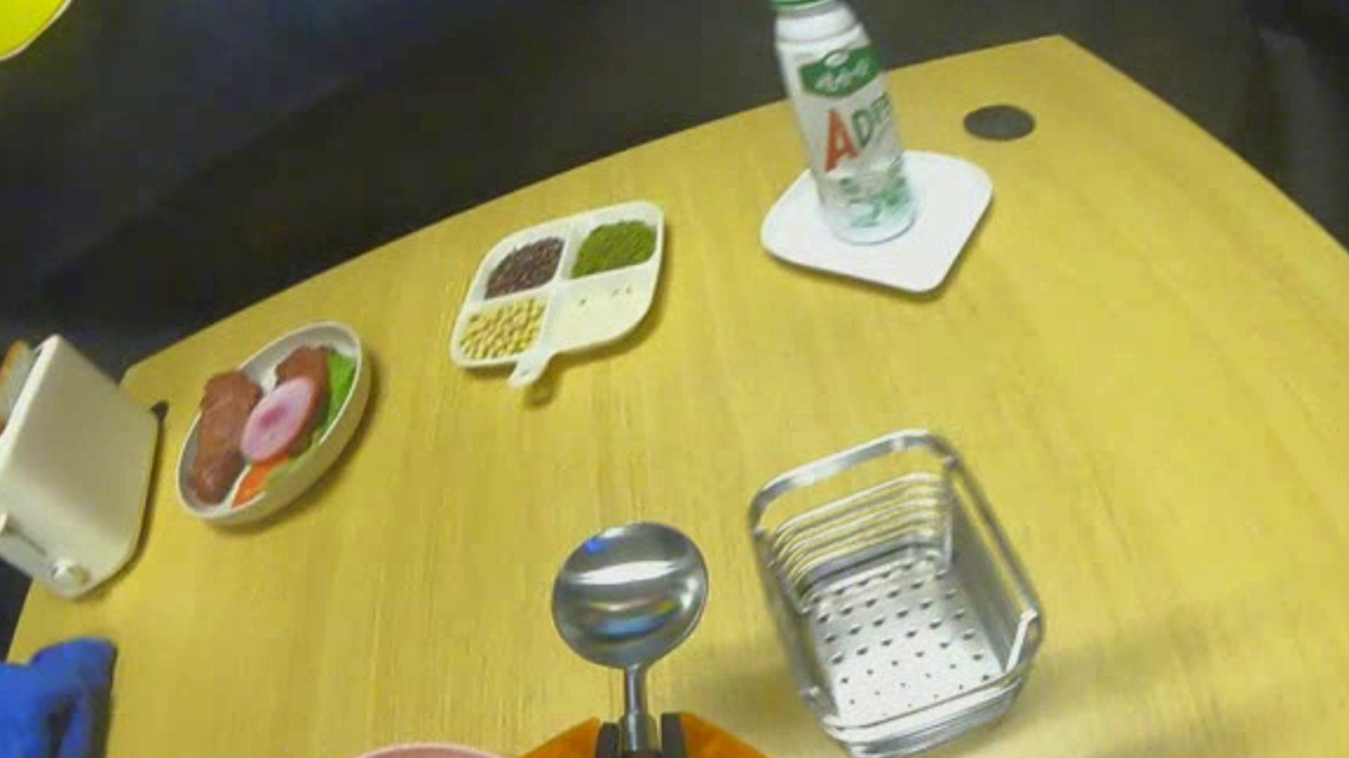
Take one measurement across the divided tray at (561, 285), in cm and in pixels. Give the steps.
Actual size ≈ 17.4 cm
Opposite edges: (450, 345), (666, 237)
Size in the image = √((666 − 450)² + (345 − 237)²) = 241 px
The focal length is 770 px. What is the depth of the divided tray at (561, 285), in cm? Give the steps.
Distance from the camera = focal length × actual size / size in the image = 770 × 17.4 / 241 = 55.6 cm
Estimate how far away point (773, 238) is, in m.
0.48
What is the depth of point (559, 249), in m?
0.57
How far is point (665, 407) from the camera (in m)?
0.42
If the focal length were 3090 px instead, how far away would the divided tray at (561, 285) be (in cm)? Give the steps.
Distance from the camera = focal length × actual size / size in the image = 3090 × 17.4 / 241 = 223.1 cm
